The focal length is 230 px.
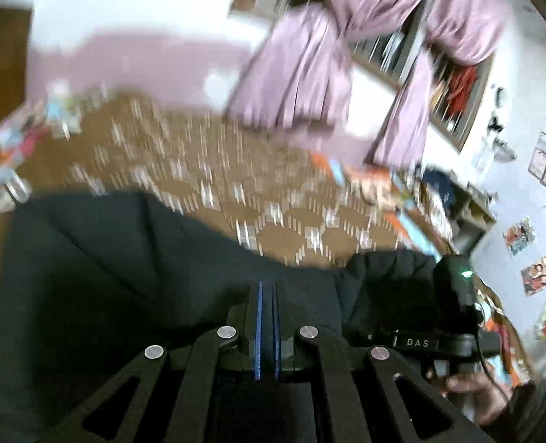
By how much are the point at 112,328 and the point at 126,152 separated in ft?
1.359

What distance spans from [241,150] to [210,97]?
36.0cm

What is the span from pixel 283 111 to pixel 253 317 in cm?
83.2

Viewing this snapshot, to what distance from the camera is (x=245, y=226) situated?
32.7 centimetres

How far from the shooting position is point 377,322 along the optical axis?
21.7 cm

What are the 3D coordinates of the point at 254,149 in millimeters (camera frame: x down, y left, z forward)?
(-213, 52, 663)

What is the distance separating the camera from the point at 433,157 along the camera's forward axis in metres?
1.250

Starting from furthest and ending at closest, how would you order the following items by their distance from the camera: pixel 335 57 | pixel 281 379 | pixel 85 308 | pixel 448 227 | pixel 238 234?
pixel 448 227
pixel 335 57
pixel 238 234
pixel 85 308
pixel 281 379

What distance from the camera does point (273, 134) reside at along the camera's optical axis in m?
0.937

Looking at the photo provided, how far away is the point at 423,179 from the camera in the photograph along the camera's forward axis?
1202mm

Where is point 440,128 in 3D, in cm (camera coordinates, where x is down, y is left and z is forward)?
(-60.7, -109.8, 113.7)

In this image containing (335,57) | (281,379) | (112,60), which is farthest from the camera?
(335,57)

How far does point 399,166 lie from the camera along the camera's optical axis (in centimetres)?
111.1

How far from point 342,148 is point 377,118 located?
0.844ft

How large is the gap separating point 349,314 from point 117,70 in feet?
3.354

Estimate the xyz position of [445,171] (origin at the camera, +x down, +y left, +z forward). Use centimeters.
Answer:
(-34.8, -119.6, 125.2)

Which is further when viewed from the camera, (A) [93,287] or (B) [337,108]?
(B) [337,108]

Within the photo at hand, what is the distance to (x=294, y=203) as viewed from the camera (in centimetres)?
40.6

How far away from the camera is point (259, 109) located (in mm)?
808

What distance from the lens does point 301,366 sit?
0.062 meters

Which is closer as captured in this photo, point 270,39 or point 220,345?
point 220,345

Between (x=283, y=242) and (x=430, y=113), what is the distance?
1360 millimetres
